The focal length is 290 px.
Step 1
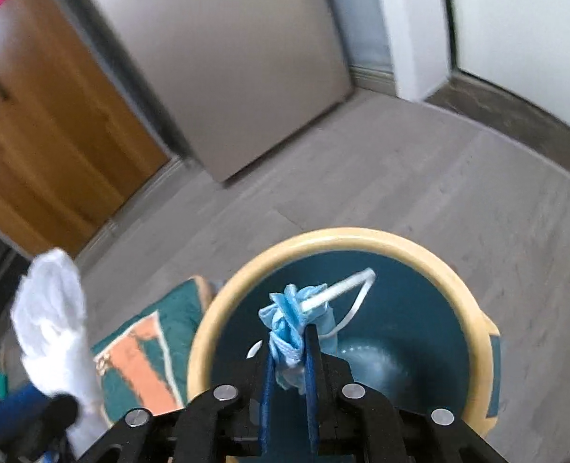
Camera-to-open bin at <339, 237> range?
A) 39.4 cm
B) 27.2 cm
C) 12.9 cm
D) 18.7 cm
B
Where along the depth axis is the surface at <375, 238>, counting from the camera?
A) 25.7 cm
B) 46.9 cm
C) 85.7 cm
A
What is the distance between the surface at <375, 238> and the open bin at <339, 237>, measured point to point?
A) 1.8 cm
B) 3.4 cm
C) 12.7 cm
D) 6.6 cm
B
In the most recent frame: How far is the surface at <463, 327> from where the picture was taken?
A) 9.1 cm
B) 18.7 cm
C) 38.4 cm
B
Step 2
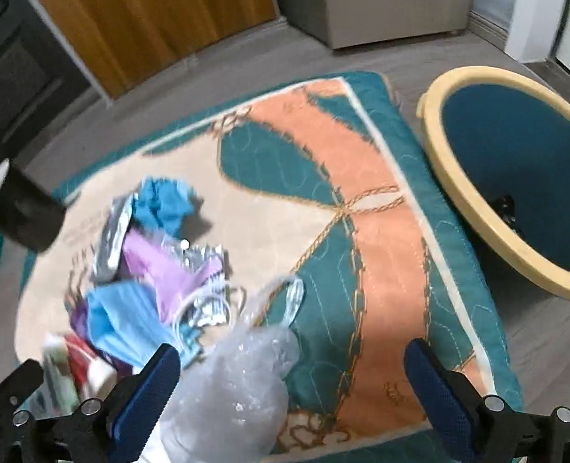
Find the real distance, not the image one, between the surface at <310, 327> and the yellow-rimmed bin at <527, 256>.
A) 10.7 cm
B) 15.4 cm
B
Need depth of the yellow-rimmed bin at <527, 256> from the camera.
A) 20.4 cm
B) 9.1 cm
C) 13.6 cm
C
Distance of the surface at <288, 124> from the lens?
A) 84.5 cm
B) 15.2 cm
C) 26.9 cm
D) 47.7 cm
C
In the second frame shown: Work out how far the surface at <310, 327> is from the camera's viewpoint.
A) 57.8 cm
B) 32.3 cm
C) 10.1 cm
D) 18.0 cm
D
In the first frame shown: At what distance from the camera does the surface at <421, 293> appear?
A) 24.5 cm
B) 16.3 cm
A
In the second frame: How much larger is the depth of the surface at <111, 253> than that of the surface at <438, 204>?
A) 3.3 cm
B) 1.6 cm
A
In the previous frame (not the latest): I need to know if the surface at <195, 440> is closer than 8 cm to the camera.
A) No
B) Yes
B
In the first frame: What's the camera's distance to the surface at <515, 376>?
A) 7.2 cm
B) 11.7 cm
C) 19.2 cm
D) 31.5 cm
D
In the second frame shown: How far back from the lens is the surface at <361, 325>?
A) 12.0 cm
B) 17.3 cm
B
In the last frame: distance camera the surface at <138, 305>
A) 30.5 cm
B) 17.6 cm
B
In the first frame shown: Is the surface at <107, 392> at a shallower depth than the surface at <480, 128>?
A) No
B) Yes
B
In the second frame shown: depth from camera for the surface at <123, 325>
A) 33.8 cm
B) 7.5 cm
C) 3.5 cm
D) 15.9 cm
D
